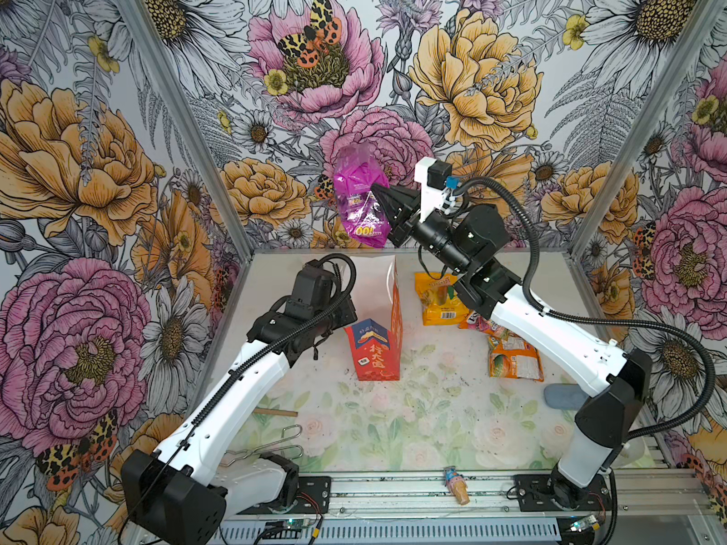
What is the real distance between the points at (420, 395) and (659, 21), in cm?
102.5
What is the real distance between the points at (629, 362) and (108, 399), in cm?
91.2
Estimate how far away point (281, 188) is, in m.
1.08
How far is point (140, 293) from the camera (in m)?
0.76
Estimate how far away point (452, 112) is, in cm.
90.9
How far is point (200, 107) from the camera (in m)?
0.89
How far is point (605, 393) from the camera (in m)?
0.44
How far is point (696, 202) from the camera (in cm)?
78.0
